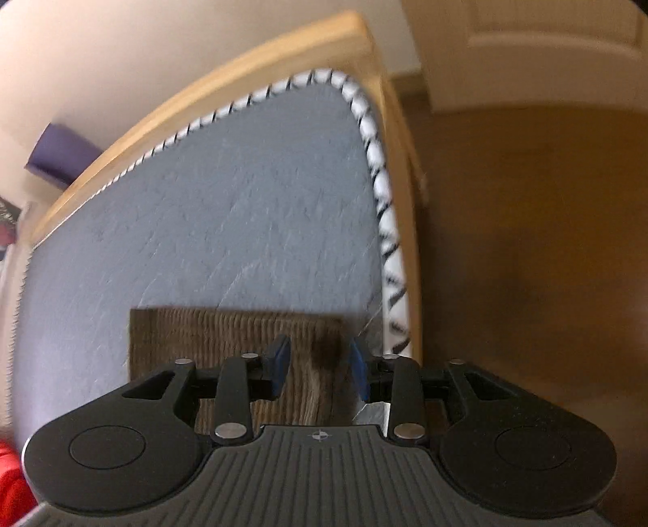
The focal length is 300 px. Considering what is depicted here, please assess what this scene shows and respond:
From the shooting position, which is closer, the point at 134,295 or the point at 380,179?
the point at 380,179

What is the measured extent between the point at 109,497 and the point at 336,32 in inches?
16.57

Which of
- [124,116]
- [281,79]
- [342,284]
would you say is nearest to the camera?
[342,284]

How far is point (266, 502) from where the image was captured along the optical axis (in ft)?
0.13

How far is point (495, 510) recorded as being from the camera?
3.5 centimetres

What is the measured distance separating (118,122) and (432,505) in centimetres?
127.7

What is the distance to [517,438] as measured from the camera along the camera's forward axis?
51 mm

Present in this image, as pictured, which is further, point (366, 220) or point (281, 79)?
point (281, 79)

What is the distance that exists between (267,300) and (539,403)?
0.721 feet

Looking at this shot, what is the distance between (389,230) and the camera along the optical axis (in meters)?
0.23

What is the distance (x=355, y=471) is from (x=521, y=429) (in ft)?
0.13

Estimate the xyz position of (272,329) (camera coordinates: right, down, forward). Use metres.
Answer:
(-0.039, 0.037, 0.219)

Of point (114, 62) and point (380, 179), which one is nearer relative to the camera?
point (380, 179)

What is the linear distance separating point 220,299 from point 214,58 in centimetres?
78.3

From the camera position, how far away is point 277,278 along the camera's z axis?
25.6 cm

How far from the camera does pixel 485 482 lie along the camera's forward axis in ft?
0.14

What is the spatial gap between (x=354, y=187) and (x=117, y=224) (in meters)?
0.43

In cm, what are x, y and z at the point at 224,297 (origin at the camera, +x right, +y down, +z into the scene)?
(-9.4, 1.7, 27.4)

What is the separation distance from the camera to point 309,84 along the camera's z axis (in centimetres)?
31.8

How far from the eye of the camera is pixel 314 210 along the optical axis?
261 mm

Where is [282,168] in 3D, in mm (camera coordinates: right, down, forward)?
(-44, -111, 293)

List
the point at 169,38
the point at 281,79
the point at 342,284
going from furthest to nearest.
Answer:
the point at 169,38 → the point at 281,79 → the point at 342,284

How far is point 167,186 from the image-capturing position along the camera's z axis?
1.264ft
